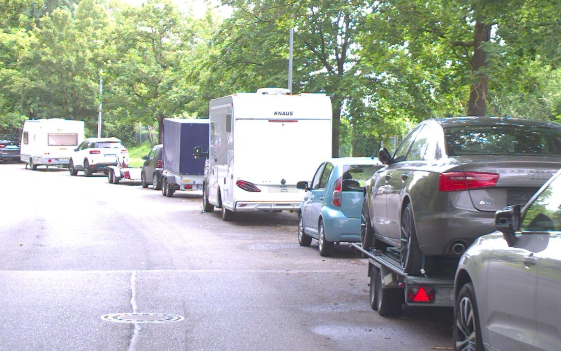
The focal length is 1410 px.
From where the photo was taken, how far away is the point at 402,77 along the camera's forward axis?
3984 centimetres

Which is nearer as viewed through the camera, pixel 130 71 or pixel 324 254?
pixel 324 254

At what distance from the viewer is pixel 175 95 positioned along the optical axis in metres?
58.9

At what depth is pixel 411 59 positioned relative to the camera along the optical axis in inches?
1504

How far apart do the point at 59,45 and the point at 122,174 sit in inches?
1066

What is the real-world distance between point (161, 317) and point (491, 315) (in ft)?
17.4

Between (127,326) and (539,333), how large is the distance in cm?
586

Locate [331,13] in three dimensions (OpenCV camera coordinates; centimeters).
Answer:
(146, -461, 4050)

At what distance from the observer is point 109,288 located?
16.2m

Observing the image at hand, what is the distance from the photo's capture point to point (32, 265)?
1947cm

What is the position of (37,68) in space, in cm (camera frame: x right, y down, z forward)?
(-1347, -591, 7807)

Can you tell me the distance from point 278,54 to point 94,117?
3971cm

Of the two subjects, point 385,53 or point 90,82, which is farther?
point 90,82

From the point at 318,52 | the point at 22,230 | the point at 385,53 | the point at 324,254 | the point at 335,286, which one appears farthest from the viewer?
the point at 318,52

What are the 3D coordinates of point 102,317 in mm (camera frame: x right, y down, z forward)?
(-1658, 1308, 13108)

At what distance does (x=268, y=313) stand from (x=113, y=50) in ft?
173

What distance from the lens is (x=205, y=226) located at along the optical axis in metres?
29.2

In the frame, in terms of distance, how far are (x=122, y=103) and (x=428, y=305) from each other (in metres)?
54.7

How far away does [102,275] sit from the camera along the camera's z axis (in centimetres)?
1811

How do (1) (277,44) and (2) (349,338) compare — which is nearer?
(2) (349,338)

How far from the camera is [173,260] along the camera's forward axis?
20.6 metres

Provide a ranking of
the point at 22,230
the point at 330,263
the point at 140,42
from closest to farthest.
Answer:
the point at 330,263 < the point at 22,230 < the point at 140,42

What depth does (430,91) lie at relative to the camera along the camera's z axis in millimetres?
41972
